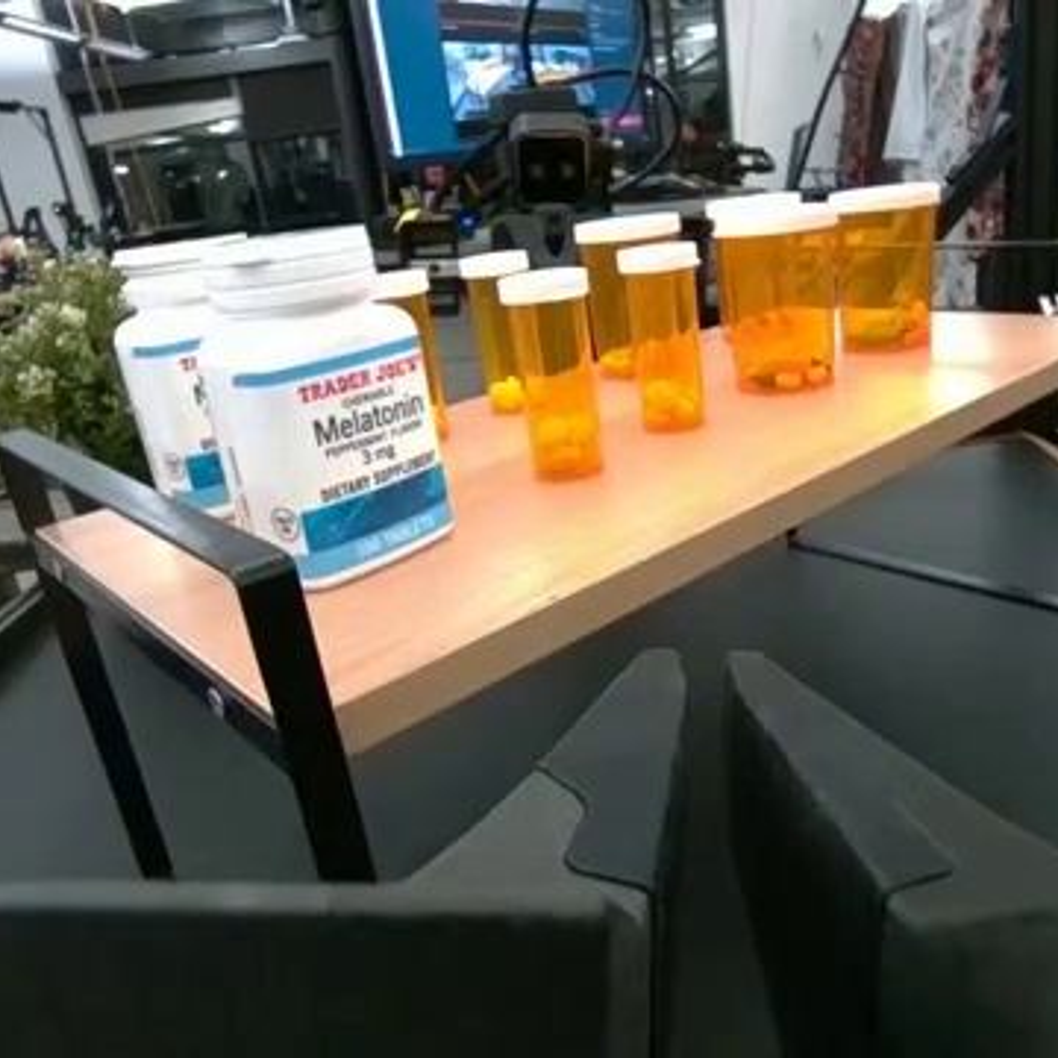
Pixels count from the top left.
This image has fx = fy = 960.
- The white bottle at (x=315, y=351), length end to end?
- About 8.3 cm
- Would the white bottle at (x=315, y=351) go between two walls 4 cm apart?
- No
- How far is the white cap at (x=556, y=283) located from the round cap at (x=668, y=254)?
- About 5.5 cm
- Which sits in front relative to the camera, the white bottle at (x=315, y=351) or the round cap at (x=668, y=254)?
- The white bottle
